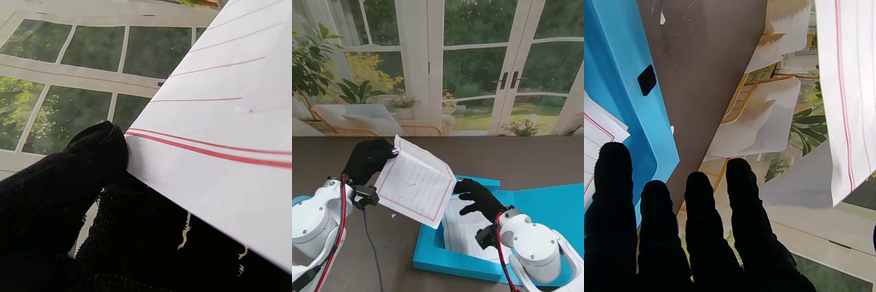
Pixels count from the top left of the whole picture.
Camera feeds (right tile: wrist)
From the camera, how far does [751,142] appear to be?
0.60 metres

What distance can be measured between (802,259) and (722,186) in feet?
0.74

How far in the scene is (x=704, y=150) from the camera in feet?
2.00

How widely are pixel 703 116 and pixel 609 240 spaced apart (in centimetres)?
48.8

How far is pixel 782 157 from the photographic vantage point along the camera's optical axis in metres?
0.57

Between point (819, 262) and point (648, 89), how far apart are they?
459 millimetres

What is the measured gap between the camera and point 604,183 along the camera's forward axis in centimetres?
8.0

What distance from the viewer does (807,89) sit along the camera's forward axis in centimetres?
66.1

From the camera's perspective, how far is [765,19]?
2.773ft

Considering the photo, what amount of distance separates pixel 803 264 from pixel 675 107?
404mm

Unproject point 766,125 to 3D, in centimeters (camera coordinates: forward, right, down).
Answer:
(61.6, 9.5, -5.6)

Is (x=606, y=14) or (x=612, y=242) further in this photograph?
(x=606, y=14)

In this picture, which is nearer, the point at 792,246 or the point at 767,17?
the point at 792,246

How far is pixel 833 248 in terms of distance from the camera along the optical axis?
0.48 meters

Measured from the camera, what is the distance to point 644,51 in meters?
0.20

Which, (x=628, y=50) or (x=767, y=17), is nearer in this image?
(x=628, y=50)

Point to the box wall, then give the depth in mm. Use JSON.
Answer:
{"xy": [627, 69], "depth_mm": 192}

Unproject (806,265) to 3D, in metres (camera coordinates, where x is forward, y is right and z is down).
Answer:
(0.467, 0.151, 0.238)
